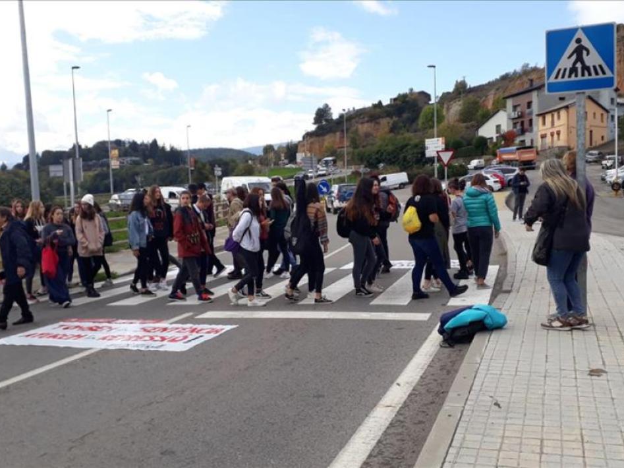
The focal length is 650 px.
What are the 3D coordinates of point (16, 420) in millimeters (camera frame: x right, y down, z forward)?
(-2445, 1547, 5315)

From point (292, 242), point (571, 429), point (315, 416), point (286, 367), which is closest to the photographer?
point (571, 429)

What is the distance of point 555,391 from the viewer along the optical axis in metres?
5.18

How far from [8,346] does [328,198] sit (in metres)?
34.2

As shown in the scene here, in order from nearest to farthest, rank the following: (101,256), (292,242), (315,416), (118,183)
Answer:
1. (315,416)
2. (292,242)
3. (101,256)
4. (118,183)

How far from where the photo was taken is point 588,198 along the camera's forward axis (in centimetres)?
717

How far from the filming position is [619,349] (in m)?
6.29

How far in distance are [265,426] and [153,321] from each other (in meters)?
4.70

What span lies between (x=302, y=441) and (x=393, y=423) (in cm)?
78

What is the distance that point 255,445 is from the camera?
4.63 m

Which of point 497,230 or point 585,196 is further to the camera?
point 497,230

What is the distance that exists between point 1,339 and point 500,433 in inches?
274

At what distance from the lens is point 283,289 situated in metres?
11.8

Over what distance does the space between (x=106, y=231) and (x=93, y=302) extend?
1.60 m

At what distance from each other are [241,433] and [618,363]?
345 centimetres

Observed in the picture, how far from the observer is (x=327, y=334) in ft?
26.1

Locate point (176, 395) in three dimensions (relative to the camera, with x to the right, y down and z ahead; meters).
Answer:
(-1.22, 1.46, 5.79)

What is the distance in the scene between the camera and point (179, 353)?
24.0 ft

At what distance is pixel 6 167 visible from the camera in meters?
42.6

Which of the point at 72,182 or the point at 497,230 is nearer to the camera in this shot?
the point at 497,230

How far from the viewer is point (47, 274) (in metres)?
10.8

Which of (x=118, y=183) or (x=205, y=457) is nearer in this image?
(x=205, y=457)

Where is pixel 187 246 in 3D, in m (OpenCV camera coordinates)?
(-2.07, 0.21, 10.68)
